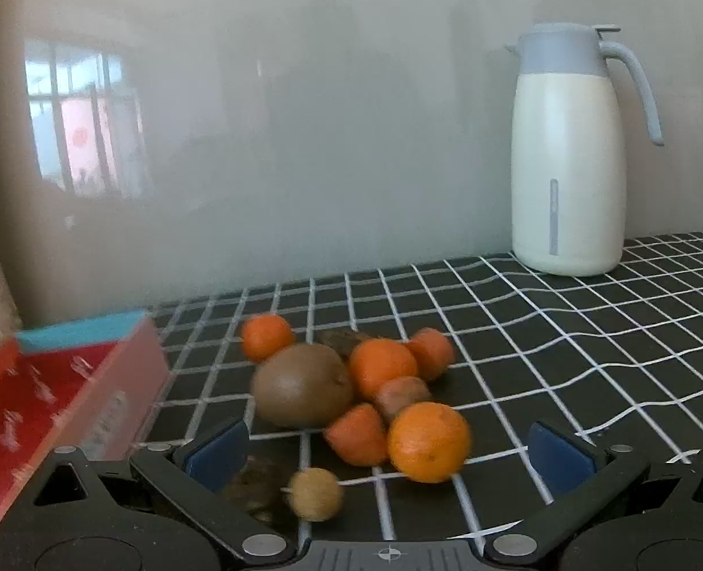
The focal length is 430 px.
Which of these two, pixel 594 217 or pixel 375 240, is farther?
pixel 375 240

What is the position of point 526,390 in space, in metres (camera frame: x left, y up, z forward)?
(-0.110, -0.066, 0.249)

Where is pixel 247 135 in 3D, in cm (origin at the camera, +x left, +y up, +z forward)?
(12.2, 17.5, 46.6)

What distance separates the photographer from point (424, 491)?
18.9 cm

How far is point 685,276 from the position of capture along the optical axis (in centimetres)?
36.4

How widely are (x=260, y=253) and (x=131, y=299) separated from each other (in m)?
0.195

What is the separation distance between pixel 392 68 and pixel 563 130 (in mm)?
205

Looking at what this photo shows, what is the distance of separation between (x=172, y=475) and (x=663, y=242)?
613 mm

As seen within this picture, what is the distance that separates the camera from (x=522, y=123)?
1.267 feet

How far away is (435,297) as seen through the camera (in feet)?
1.309

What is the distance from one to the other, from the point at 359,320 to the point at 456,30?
1.173ft

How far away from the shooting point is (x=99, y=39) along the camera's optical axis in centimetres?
41.3

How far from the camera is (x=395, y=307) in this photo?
39.2 cm

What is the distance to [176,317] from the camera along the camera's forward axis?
17.57 inches

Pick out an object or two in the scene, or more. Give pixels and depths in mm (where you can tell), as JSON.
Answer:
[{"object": "red open box", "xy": [19, 416]}, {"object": "brown kiwi", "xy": [302, 386], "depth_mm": 222}, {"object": "grey-blue lid", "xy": [560, 52], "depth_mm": 333}, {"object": "dark wrinkled fruit", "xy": [256, 487], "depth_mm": 173}, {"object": "small tan longan", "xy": [315, 494], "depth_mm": 174}, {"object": "black checked tablecloth", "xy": [591, 336], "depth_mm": 287}]

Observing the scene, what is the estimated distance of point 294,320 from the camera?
39.6cm

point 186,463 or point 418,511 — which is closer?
point 186,463

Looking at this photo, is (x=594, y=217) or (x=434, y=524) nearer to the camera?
(x=434, y=524)
